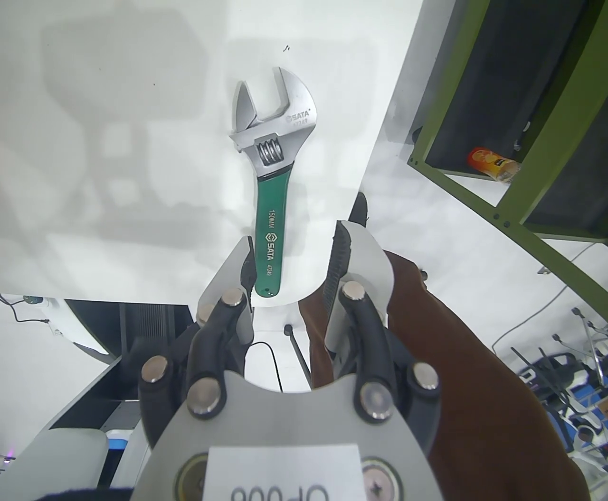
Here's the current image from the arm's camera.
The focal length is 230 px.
Q1. I wonder if the bench at pixel x=143, y=190 is further away from the camera than the spot at pixel x=504, y=84.
A. Yes B. No
A1. B

Q2. Guess how far the spot at pixel x=440, y=13 is from the lens.
A. 33.0 centimeters B. 51.8 centimeters
A2. B

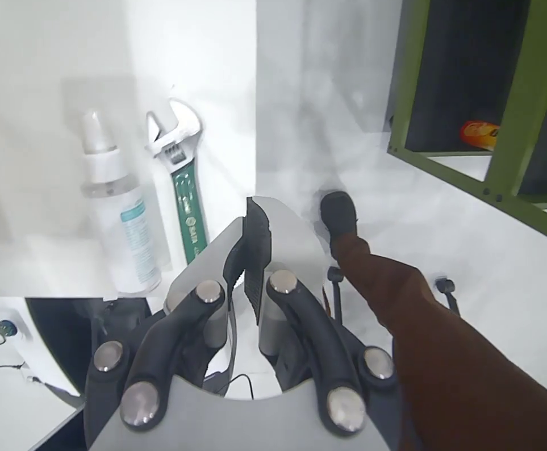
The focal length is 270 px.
Q3. I wonder if the spot at pixel x=385, y=292 is further away from the camera than the spray bottle at pixel x=120, y=204.
A. Yes B. No
A3. A

Q4. Guess how far the spot at pixel x=229, y=221 is from the lens.
A. 32.2 centimeters B. 22.6 centimeters
A4. B

